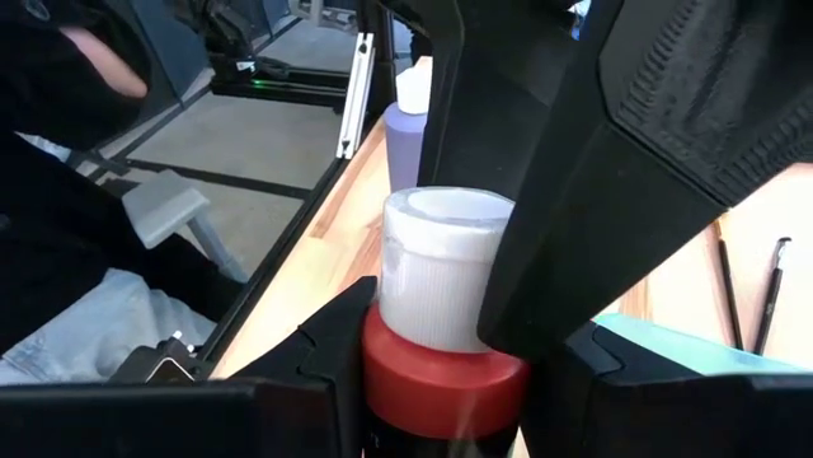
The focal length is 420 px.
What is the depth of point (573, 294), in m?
0.06
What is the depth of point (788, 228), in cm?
38.3
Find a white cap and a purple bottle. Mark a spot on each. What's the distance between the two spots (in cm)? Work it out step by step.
White cap: at (413, 82), depth ≈ 28.4 cm
Purple bottle: at (404, 113), depth ≈ 29.6 cm
Offset across the image ≈ 2.0 cm
Depth offset = 29.6 - 28.4 = 1.2 cm
Distance = √(offset across the image² + depth offset²) = √(2.0² + 1.2²) = 2.3 cm
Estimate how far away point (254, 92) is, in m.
0.62
